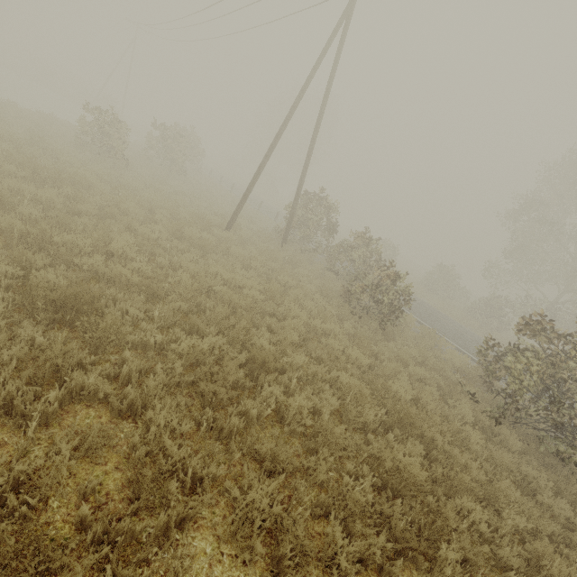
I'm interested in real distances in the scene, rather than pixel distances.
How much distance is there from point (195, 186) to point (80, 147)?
6888mm

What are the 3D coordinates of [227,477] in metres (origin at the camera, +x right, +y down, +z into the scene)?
(-0.76, 2.37, 3.62)

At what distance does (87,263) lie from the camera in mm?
5484

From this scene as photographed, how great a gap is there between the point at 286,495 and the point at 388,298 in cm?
848

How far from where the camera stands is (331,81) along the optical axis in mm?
12477

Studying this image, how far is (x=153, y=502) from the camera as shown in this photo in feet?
9.23

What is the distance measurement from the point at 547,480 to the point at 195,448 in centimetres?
764

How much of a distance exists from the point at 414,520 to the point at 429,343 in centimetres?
880

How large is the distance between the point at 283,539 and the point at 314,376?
141 inches

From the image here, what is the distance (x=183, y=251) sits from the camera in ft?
29.5

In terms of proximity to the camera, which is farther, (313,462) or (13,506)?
(313,462)

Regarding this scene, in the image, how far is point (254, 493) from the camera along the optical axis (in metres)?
2.88

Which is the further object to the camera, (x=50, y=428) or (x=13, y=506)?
(x=50, y=428)

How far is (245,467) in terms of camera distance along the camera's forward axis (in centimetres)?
331

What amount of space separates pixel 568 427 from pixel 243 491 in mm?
8258

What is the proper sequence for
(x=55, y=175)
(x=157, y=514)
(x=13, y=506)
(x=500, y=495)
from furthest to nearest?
1. (x=55, y=175)
2. (x=500, y=495)
3. (x=157, y=514)
4. (x=13, y=506)

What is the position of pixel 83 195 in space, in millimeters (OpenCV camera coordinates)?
(-6526, -2969, 9180)

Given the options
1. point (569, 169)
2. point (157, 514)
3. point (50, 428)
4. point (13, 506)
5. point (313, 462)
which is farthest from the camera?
point (569, 169)

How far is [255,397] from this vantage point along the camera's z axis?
16.1 feet

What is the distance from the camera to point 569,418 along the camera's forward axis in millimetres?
7039

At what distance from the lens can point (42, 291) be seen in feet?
14.2

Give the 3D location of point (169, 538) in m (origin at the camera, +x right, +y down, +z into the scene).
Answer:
(-1.15, 2.41, 2.78)

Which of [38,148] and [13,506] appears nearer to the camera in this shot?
[13,506]
